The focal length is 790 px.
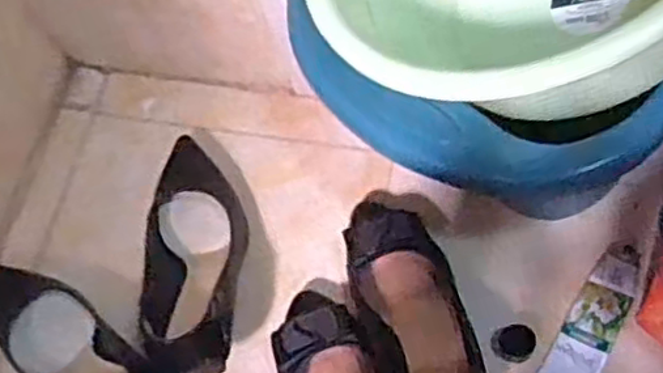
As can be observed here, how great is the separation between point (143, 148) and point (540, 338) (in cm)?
41.4

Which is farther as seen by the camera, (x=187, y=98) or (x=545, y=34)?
(x=187, y=98)

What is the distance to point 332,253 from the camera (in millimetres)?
742

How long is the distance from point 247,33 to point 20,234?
10.86 inches

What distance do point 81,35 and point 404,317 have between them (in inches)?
16.36

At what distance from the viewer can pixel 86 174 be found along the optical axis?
2.675 ft

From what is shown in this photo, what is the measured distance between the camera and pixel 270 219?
764mm

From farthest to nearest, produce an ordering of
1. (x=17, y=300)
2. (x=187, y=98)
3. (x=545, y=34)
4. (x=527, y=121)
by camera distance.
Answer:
(x=187, y=98) → (x=17, y=300) → (x=545, y=34) → (x=527, y=121)

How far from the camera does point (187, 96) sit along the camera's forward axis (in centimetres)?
83.4

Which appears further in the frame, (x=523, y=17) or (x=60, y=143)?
(x=60, y=143)

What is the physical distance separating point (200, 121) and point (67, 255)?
0.562 feet

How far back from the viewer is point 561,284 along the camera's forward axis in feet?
2.242

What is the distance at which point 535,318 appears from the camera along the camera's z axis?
26.04 inches

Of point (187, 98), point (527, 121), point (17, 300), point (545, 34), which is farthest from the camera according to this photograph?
point (187, 98)

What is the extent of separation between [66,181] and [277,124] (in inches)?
7.96

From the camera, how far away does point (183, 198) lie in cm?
76.3

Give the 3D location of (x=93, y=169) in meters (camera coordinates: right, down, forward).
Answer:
(-0.215, -0.013, 0.816)

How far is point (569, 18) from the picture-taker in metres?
0.648

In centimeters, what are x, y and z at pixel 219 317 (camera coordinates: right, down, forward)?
(-8.4, 10.3, 64.4)

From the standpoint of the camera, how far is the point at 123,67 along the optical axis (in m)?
0.861

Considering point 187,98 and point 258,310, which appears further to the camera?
point 187,98

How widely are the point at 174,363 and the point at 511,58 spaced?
1.200 feet

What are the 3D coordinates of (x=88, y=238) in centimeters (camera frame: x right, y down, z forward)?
(-20.9, 5.0, 76.8)
